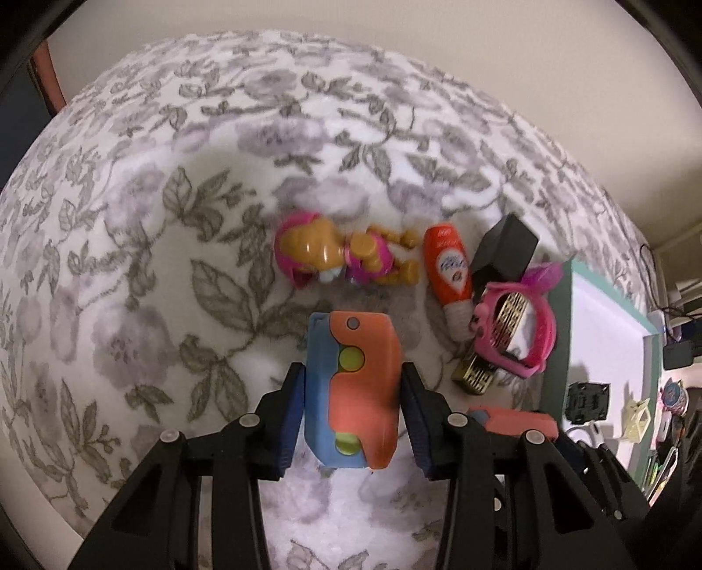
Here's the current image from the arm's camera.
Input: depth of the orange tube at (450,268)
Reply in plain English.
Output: In camera coordinates, the orange tube at (450,268) has a depth of 158 millimetres.
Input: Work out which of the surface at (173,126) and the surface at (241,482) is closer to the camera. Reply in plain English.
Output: Depth-wise, of the surface at (173,126) and the surface at (241,482), the nearer is the surface at (241,482).
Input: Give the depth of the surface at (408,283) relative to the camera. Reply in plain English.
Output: Measured from the camera, the surface at (408,283) is 140 millimetres away.
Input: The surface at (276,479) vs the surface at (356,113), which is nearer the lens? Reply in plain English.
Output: From the camera's viewpoint, the closer of the surface at (276,479) and the surface at (356,113) is the surface at (276,479).
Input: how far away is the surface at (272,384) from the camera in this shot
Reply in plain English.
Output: Along the camera's viewing axis, the surface at (272,384) is 140 millimetres out.
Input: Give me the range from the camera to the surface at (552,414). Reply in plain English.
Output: From the viewpoint of this photo, the surface at (552,414) is 143 millimetres away.
